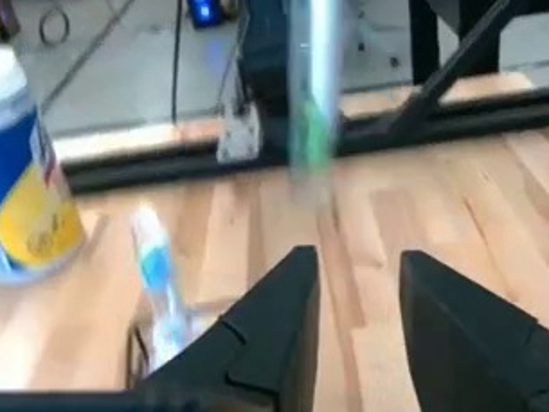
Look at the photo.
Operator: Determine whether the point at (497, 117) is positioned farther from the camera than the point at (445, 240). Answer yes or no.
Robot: Yes.
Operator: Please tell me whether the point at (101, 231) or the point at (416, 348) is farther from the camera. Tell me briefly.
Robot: The point at (101, 231).
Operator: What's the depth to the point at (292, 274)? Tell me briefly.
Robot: The camera is 3.7 in from the point at (292, 274).
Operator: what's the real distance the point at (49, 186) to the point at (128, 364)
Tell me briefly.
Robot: About 8.4 in, straight-line.
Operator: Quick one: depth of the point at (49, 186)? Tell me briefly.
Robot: 24.2 in from the camera.
